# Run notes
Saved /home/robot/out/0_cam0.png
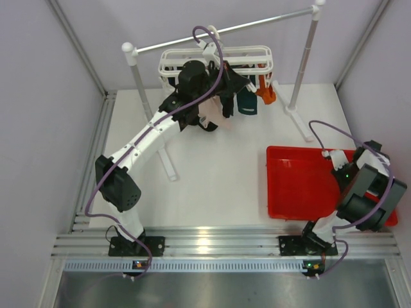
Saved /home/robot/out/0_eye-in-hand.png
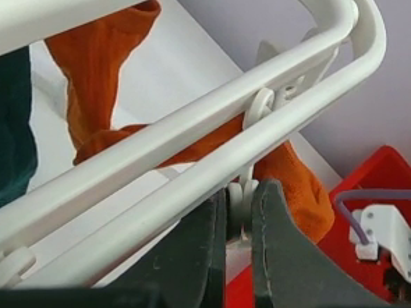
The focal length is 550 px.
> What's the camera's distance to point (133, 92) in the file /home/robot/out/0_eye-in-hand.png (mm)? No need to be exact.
Maybe 653mm.
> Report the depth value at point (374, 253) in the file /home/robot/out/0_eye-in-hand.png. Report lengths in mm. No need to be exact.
The depth is 523mm.
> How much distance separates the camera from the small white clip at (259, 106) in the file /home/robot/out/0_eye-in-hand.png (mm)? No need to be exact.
Close to 134mm.
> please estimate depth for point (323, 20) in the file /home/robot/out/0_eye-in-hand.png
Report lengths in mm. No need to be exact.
170mm.
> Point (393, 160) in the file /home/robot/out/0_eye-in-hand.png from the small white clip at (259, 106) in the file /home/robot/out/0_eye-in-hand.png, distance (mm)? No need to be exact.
Looks like 624mm.
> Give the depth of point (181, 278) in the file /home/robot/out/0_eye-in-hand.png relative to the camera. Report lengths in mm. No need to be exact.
I'd say 84mm.
